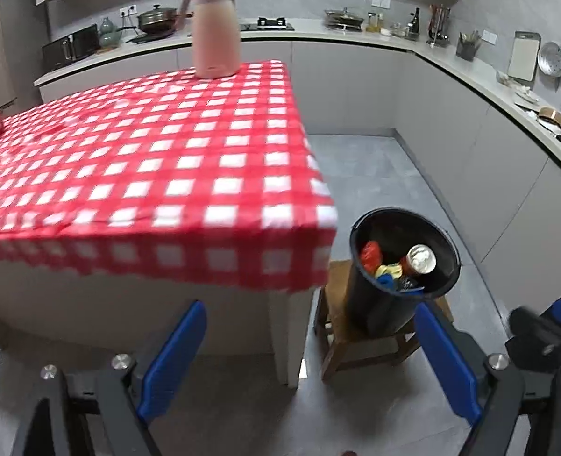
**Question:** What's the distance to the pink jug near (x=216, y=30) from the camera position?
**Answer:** 21.6 in

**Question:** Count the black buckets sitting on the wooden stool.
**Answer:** One bucket

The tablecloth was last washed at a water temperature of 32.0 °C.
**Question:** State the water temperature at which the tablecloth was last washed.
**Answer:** 32.0 °C

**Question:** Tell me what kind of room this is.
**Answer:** It is a kitchen with grey cabinets and a tiled grey floor.

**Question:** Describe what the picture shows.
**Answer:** A robot's gripper is in front of a table with a red-and-white checked cloth, next to a black bucket of small items on a wooden stool, with kitchen counters behind.

